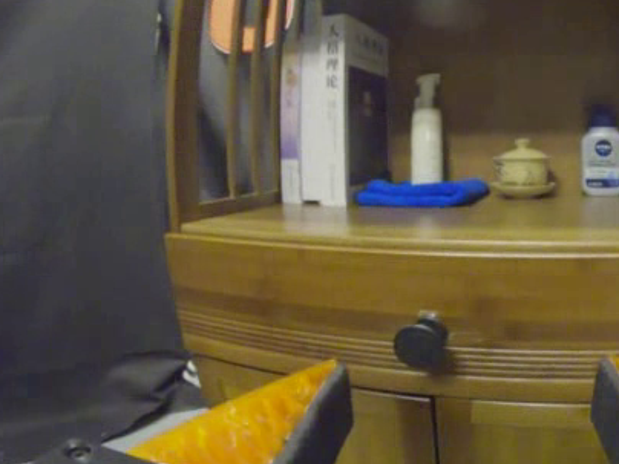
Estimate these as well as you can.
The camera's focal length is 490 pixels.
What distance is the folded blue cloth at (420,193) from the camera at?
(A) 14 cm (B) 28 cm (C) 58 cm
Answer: C
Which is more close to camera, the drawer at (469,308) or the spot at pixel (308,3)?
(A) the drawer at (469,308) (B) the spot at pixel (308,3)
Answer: A
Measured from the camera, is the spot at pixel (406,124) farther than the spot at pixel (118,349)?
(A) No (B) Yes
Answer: A
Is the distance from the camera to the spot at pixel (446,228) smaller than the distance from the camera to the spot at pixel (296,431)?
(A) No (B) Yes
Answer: A
